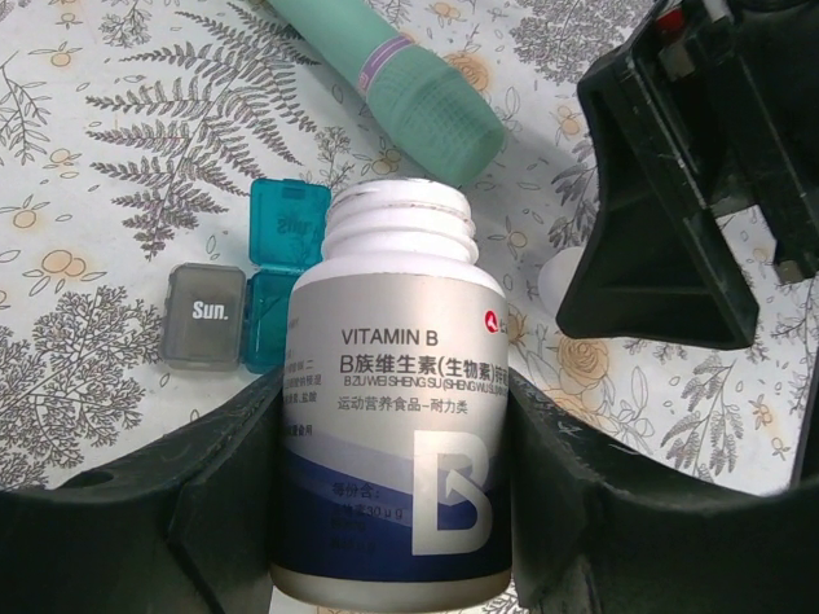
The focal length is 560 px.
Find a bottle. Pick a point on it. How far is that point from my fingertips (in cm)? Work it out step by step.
Where the fingertips would meet: pixel (394, 379), depth ≈ 14.9 cm
Bottle: pixel (390, 533), depth ≈ 9.6 cm
Forward = object depth - fingertip depth = 9.6 - 14.9 = -5.3 cm
Right of the fingertips ≈ 0.0 cm
Down from the fingertips ≈ 2.0 cm
Distance = √(forward² + right² + down²) = √((-5.3)² + 0.0² + 2.0²) = 5.7 cm
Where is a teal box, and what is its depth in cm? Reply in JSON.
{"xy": [291, 202], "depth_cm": 19.7}
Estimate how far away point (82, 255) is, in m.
0.227
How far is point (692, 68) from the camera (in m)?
0.149
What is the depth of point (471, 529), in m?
0.100
